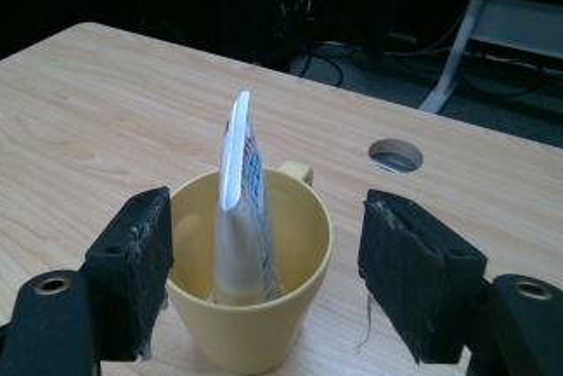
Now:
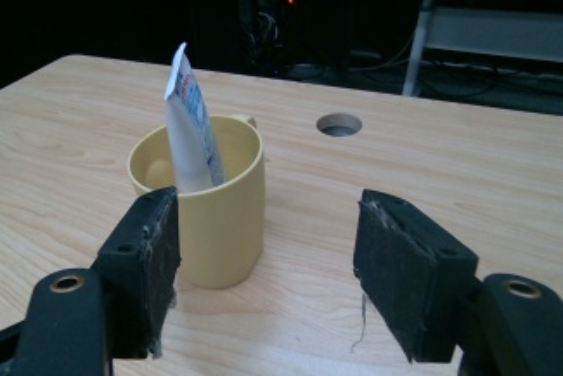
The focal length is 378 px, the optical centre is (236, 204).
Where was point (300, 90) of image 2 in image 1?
[349, 102]
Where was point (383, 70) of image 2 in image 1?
[419, 57]
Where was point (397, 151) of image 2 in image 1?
[466, 202]
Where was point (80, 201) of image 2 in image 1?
[86, 223]
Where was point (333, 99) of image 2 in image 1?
[388, 119]
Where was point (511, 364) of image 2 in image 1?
on the gripper
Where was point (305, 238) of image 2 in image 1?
[354, 314]
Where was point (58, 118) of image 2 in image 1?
[67, 105]
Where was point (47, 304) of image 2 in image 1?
on the gripper
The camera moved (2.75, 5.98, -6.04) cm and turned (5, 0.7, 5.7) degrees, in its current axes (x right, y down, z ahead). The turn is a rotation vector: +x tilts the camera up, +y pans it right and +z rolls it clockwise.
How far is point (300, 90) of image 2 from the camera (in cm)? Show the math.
In image 1: (349, 102)
Lens distortion: small
With the camera's turn undone = (349, 102) rotated by (-5, -0.7, -5.7) degrees = (333, 127)
Disparity in y = 127 - 90 = 37 px
Pixels from centre = 127 - 204 = -77 px
Depth = (focal length × move down - pixels from centre × move ahead) / disparity = (378 × 5.98 - (-77) × (-6.04)) / 37 = (2260.44 - 465.08) / 37 = 1795.36 / 37 = 48.5 cm
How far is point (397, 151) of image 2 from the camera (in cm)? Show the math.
In image 1: (466, 202)
Lens distortion: small
With the camera's turn undone = (466, 202) rotated by (-5, -0.7, -5.7) degrees = (460, 212)
Disparity in x = 460 - 397 = 63 px
Pixels from centre = 460 - 236 = 224 px
Depth = (focal length × move right - pixels from centre × move ahead) / disparity = (378 × 2.75 - 224 × (-6.04)) / 63 = (1039.5 - (-1352.96)) / 63 = 2392.46 / 63 = 38.0 cm
